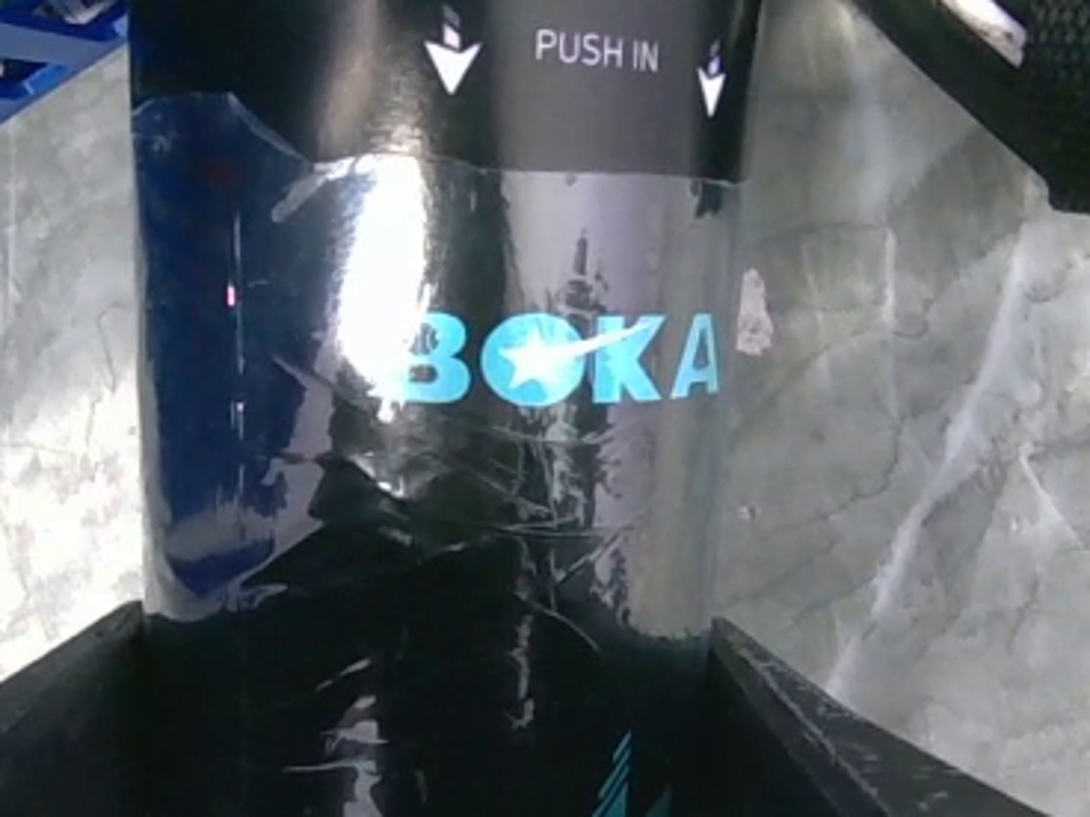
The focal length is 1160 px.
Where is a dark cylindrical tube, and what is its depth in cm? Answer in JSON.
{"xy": [442, 51], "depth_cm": 9.4}
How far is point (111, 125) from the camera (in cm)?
16.9
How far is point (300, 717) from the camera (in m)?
0.108
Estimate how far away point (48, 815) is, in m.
0.104
